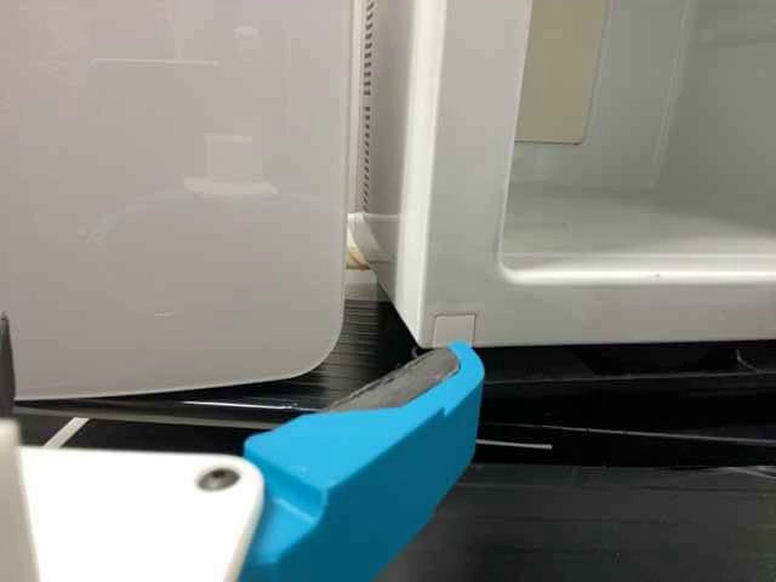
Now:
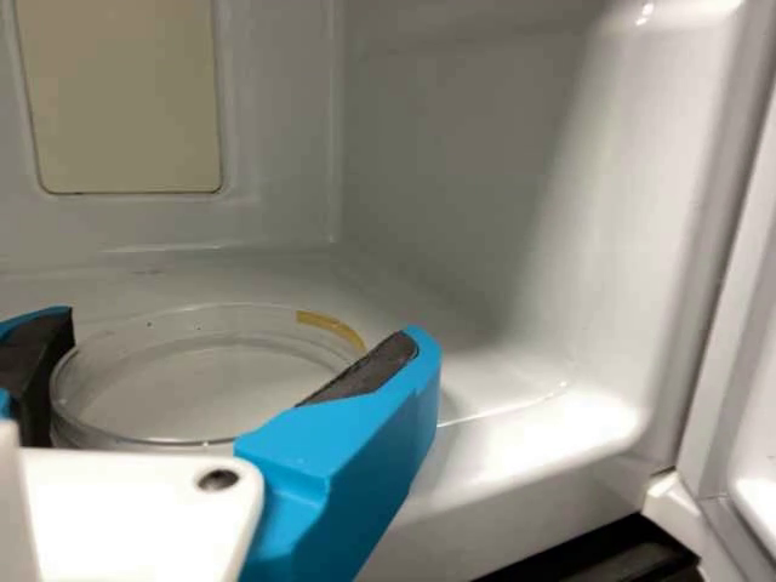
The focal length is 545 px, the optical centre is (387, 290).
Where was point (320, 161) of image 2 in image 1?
[655, 123]
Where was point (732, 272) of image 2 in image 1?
out of view
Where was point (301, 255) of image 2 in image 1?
[632, 192]
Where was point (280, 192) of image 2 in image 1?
[621, 145]
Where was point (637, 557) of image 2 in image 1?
out of view
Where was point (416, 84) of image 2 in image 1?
[762, 63]
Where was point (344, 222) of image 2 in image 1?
[666, 170]
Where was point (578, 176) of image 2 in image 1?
out of view
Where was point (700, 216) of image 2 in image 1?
out of view
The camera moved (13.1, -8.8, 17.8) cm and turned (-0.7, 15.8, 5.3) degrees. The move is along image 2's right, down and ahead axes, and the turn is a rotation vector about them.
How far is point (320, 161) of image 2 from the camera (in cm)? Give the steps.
Same point in image 1: (655, 123)
Lens distortion: small
With the camera's turn undone = (655, 123) rotated by (0.7, -15.8, -5.3) degrees = (473, 115)
Disparity in x = 473 − 320 = 153 px
Pixels from centre = 473 − 387 = 86 px
Depth = (focal length × move right − pixels from centre × move ahead) ÷ disparity = (545 × 13.1 − 86 × 17.8) ÷ 153 = (7139.5 − 1530.8) ÷ 153 = 5608.7 ÷ 153 = 36.7 cm
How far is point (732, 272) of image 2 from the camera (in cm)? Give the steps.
Same point in image 1: out of view, so can't triangulate
Depth ≈ 16.6 cm
